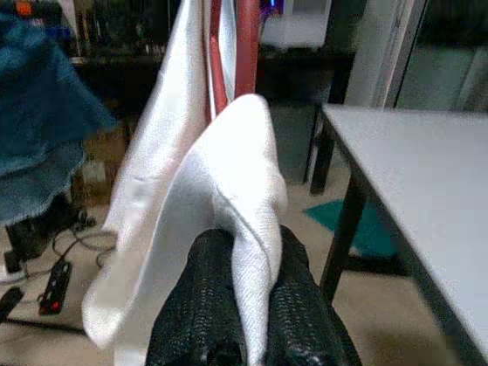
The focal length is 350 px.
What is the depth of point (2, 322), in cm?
105.5
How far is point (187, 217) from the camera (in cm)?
9.8
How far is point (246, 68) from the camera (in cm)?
9.6
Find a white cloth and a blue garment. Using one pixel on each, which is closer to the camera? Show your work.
White cloth: at (227, 185), depth ≈ 7.6 cm
Blue garment: at (11, 107), depth ≈ 64.8 cm
Compare the depths: 7.6 < 64.8
Closer: white cloth
